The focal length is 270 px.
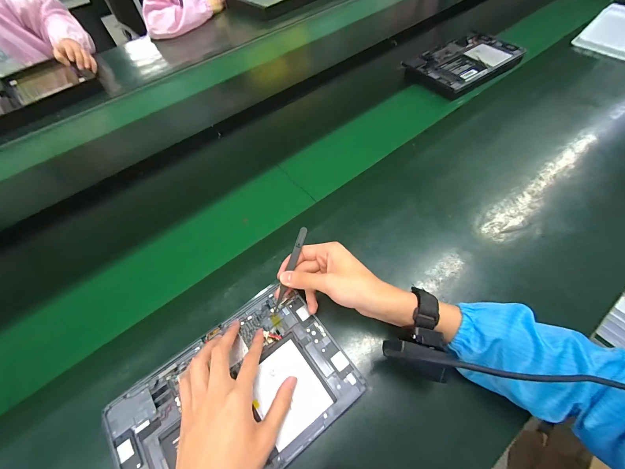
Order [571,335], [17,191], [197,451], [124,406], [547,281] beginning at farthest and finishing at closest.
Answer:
[17,191] > [547,281] > [124,406] > [571,335] > [197,451]

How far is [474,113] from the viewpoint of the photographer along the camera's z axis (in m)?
0.58

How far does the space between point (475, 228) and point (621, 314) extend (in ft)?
1.14

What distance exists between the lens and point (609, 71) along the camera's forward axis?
663 mm

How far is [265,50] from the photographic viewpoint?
1.44 metres

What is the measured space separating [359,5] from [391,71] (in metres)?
1.00

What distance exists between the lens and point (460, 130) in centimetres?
56.1

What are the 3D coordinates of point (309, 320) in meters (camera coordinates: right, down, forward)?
(-0.004, 0.111, 0.347)

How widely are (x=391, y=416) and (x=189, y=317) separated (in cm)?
29.1

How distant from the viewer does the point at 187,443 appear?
0.806 ft

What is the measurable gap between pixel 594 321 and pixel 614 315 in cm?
24.3

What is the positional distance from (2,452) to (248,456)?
32.0 cm

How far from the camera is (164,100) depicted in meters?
1.14

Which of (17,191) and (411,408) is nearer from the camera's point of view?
(411,408)

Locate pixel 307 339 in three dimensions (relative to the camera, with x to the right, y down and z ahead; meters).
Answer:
(-0.006, 0.131, 0.335)

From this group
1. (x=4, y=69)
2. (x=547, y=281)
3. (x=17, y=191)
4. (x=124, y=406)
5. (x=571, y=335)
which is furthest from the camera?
(x=4, y=69)

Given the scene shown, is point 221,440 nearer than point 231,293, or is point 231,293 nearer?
point 221,440

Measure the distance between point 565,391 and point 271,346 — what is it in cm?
30.7

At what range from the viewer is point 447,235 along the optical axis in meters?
0.42

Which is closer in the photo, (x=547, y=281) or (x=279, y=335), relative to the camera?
(x=279, y=335)

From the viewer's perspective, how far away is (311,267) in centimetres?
34.4

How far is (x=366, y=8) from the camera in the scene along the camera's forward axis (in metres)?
1.49

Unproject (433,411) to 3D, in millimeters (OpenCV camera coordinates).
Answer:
(140, 206, 313)
